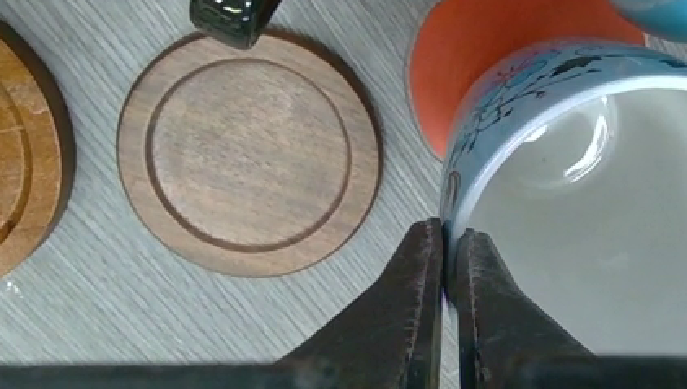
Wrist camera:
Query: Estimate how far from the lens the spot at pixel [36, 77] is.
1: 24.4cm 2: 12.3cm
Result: 1: 24.4cm
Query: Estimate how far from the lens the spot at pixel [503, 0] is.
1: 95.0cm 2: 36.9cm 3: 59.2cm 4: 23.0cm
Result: 4: 23.0cm
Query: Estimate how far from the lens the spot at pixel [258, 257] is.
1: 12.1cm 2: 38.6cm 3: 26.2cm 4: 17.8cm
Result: 3: 26.2cm
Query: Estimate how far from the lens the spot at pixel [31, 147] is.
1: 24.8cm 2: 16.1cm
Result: 1: 24.8cm
